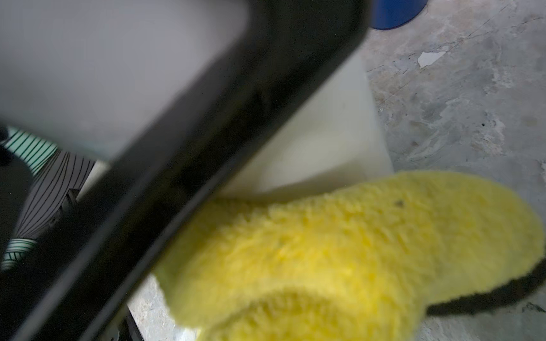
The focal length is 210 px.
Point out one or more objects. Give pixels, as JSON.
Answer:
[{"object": "white thermos", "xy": [318, 136]}]

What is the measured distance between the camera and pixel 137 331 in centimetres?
28.7

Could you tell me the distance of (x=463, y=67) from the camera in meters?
0.18

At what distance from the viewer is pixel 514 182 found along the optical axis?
0.14 metres

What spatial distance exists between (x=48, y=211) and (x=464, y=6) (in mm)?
819

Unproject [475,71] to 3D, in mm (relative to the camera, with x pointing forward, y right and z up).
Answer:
(172, 171, 78)

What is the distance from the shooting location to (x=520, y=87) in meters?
0.15

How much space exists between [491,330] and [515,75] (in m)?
0.17

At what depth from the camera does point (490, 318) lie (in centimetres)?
13.1

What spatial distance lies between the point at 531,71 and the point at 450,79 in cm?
4.9

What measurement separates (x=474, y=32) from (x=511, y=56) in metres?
0.04

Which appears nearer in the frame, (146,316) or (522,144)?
(522,144)

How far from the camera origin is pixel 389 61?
213 millimetres

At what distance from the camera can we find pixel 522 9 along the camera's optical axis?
0.17 metres

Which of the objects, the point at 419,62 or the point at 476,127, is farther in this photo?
the point at 419,62

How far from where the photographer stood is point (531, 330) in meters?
0.12

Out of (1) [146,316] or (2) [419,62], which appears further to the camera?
(1) [146,316]

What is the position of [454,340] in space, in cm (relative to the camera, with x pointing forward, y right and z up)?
(13.7, 11.9, -10.5)
